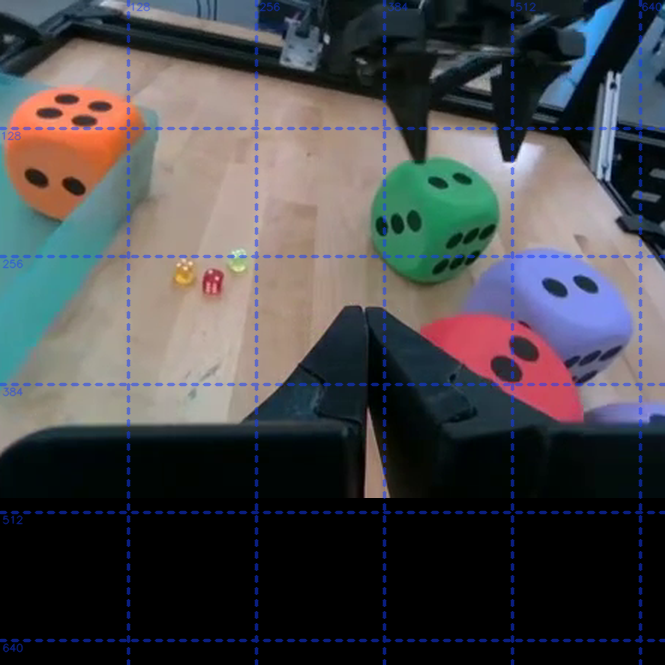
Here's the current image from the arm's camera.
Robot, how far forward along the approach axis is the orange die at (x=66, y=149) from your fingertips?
0.225 m
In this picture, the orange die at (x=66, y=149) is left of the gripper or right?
left
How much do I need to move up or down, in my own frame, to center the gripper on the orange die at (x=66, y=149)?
up 0.005 m
